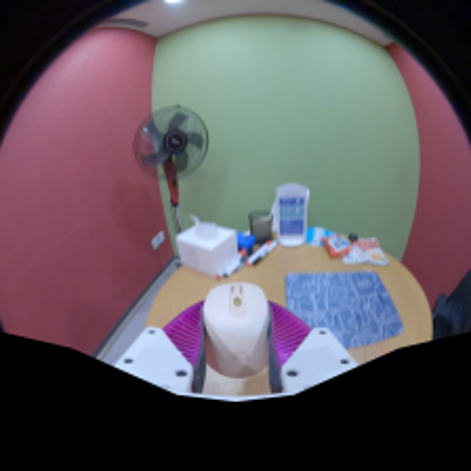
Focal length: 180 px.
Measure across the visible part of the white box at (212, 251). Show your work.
Physical span ≈ 17.0 cm
Edges: (178, 249), (235, 253)
Apparent span = √((235 - 178)² + (253 - 249)²) = 57 px
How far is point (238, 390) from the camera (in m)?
0.218
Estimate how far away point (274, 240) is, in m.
0.651
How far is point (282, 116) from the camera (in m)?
1.067
